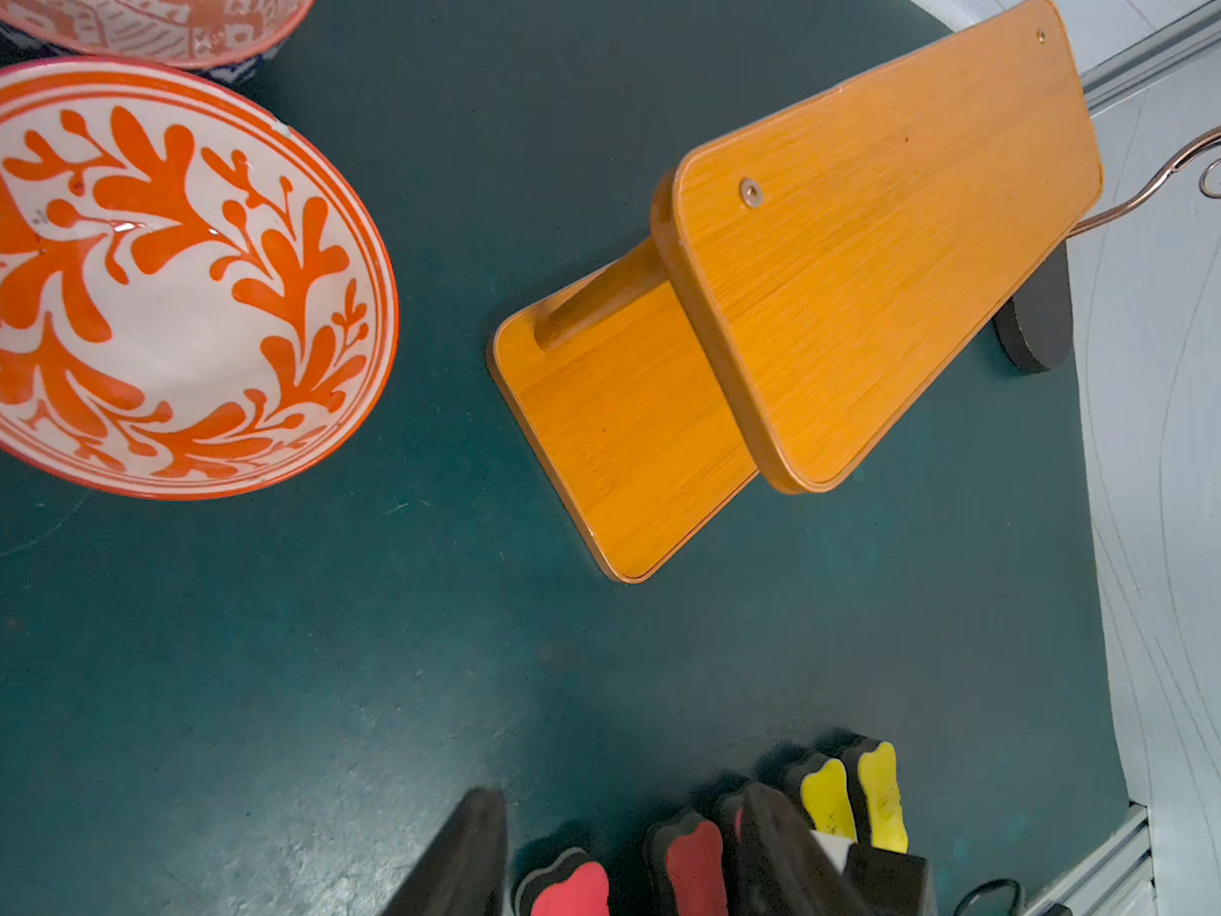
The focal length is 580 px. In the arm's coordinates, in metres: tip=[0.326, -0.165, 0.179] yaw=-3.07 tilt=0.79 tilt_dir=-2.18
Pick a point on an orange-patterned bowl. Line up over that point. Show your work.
Orange-patterned bowl: pixel (133, 273)
Spot straight below the gripper: (403, 672)
Gap right in the image ≈ -0.093 m
Gap up in the image ≈ 0.129 m
Image right, in the arm's axes = (cos(yaw), sin(yaw)) = (cos(-3.07), sin(-3.07)) = (-0.997, -0.072)
Image up, in the arm's axes = (-sin(yaw), cos(yaw)) = (0.072, -0.997)
Move = gap right · image right + gap up · image up = -0.093 · (-0.997, -0.072) + 0.129 · (0.072, -0.997) = (0.102, -0.122) m
Target = tip + move = (0.326, -0.165) + (0.102, -0.122) = (0.428, -0.287) m
Length of the move = √(0.102² + (-0.122)²) = 0.159 m
Already lined up (within 0.02 m)? 0.159 ≥ 0.02, so no
